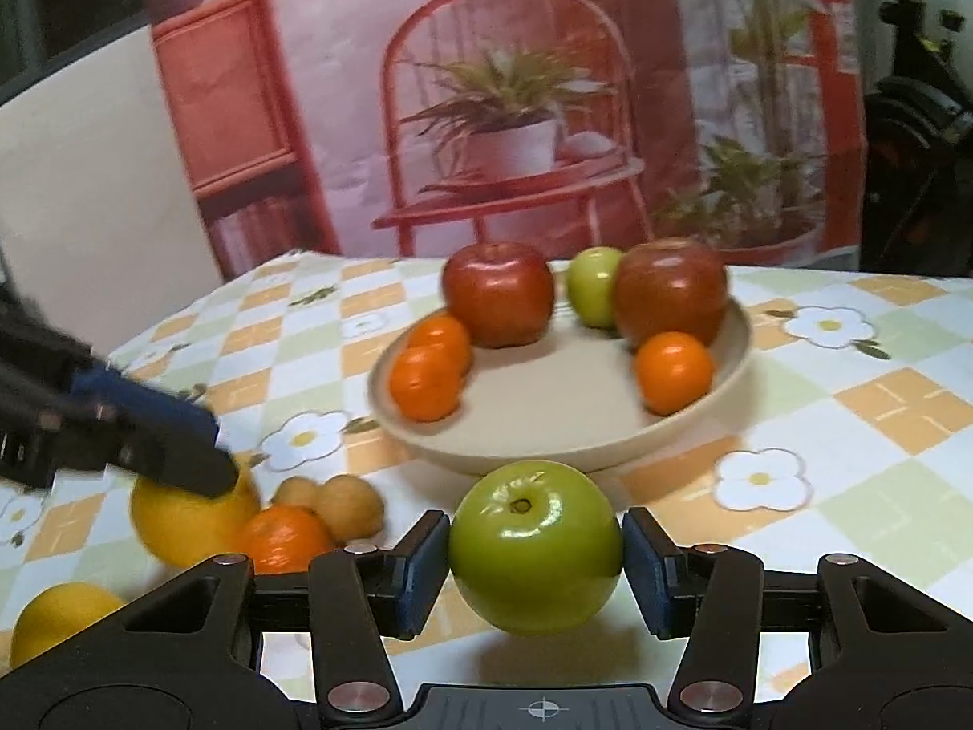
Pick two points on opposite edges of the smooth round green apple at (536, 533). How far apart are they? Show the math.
Physical size ≈ 4.2 cm
Endpoints: (536, 460), (536, 635)
Size in the image = 635 - 460 = 175 px
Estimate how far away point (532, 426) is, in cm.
27.7
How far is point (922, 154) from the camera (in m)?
0.942
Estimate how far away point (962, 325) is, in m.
0.287
